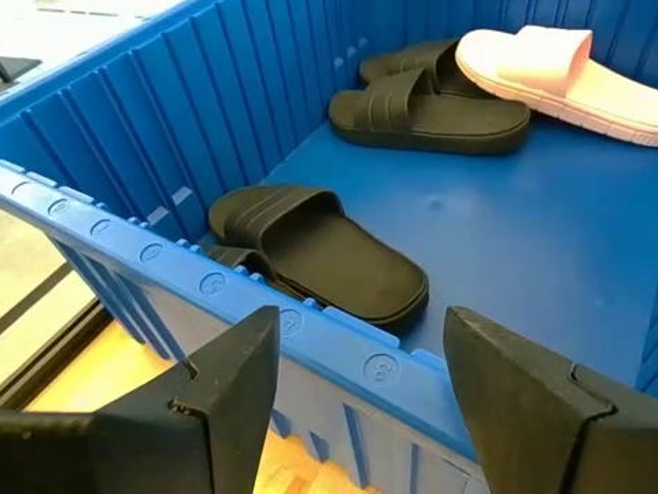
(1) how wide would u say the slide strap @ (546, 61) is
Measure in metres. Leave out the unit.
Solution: 0.073
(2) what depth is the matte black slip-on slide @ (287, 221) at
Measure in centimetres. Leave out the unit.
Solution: 39.2
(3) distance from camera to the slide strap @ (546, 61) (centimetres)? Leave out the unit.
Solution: 44.6
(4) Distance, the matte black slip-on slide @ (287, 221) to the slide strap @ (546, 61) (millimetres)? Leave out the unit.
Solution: 313
